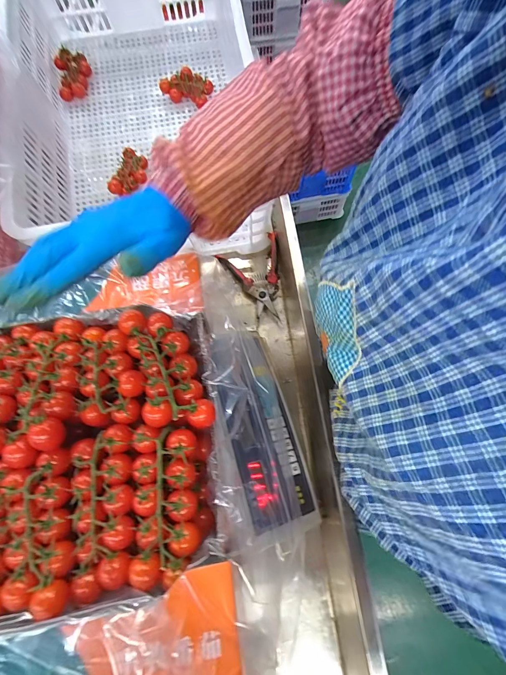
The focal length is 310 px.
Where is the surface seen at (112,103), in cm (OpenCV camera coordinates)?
(-31.5, -52.2, 70.2)

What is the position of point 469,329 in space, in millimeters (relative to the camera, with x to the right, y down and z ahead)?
(88, -3, 128)

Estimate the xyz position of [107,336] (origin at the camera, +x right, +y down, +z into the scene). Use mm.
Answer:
(-155, -2, 333)

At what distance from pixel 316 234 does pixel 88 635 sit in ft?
5.554

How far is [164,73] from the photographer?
738mm

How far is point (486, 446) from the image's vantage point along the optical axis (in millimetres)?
132

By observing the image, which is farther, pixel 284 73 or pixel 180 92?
pixel 180 92

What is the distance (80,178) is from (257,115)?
558mm

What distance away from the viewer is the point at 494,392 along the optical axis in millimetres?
133

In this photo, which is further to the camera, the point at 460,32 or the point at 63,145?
the point at 63,145

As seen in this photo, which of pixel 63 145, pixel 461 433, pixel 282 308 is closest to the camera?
pixel 461 433

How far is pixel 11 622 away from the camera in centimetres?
24.4

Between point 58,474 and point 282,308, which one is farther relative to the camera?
point 282,308

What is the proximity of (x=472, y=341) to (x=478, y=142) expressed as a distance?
10.2 cm

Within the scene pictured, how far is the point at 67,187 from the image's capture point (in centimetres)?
62.9

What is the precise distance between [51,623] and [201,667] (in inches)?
4.66

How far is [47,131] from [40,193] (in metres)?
0.152

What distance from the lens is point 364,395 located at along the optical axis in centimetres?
19.3

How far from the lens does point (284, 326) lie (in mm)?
566

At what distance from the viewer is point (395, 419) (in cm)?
16.9

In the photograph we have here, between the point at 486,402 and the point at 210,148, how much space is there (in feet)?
0.877

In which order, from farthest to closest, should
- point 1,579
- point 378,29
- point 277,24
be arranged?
point 277,24 → point 1,579 → point 378,29

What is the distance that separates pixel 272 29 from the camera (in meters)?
1.503
